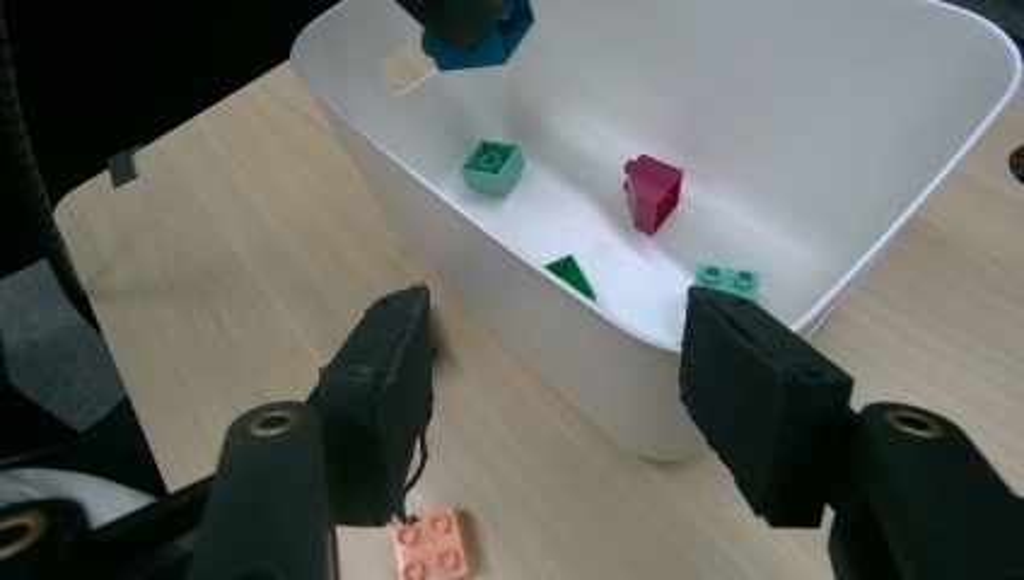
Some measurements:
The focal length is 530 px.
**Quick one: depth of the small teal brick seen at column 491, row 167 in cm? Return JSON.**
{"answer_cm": 36.1}

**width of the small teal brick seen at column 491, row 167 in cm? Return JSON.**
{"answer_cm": 3.9}

